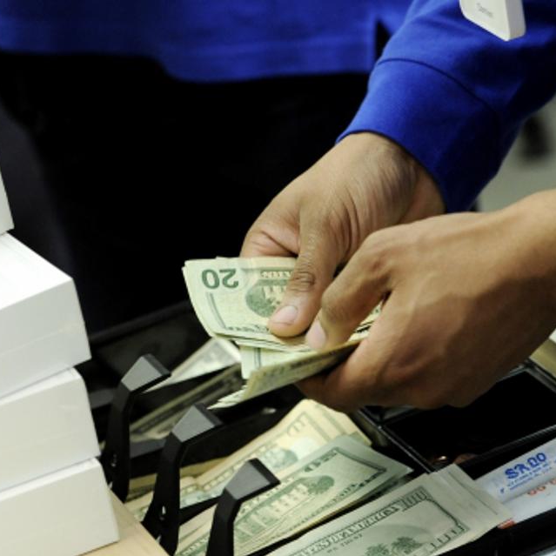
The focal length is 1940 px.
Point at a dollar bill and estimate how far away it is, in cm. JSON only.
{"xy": [362, 547], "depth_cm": 97.8}
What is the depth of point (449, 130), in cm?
111.1
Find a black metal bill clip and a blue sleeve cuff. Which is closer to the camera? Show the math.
Black metal bill clip: pixel (225, 532), depth ≈ 89.4 cm
Blue sleeve cuff: pixel (433, 126), depth ≈ 110.8 cm
Compare the depths: 89.4 < 110.8
Closer to the camera: black metal bill clip
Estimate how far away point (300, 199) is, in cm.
111.2
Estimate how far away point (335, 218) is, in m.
1.09
